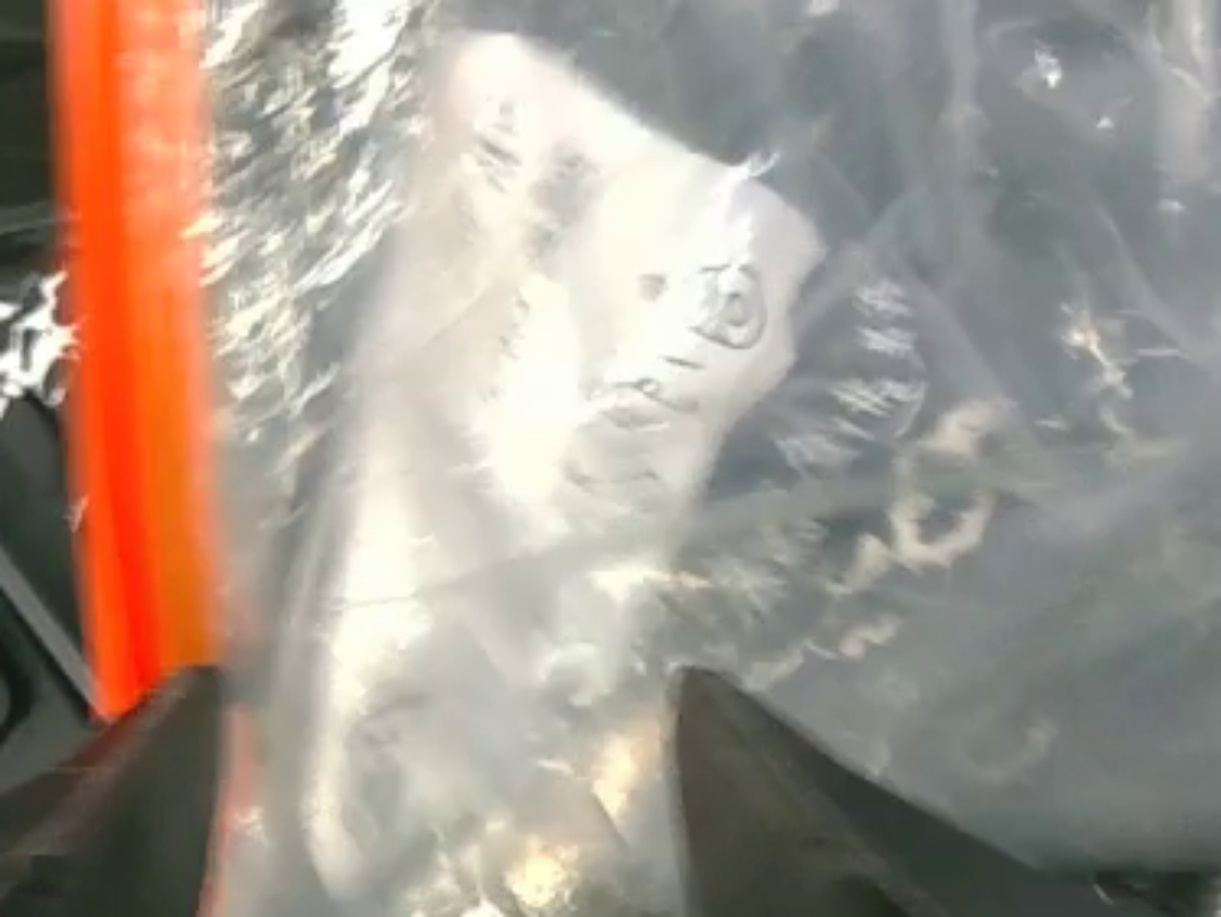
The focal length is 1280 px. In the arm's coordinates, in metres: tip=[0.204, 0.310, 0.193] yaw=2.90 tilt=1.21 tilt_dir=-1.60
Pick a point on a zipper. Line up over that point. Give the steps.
Zipper: at (128, 226)
Where the gripper would land: (836, 794)
Offset right in the picture ~ -0.016 m
Offset up in the picture ~ 0.047 m
Picture right, in the arm's axes = (cos(yaw), sin(yaw)) = (cos(2.90), sin(2.90)) = (-0.971, 0.239)
Picture up, in the arm's axes = (-sin(yaw), cos(yaw)) = (-0.239, -0.971)
Move = offset right * picture right + offset up * picture up = -0.016 * (-0.971, 0.239) + 0.047 * (-0.239, -0.971) = (0.004, -0.049) m
New position = tip + move = (0.204, 0.310) + (0.004, -0.049) = (0.208, 0.261) m
Length of the move = sqrt(0.004**2 + (-0.049)**2) = 0.049 m
Already lined up (within 0.02 m)? 0.049 >= 0.02, so no
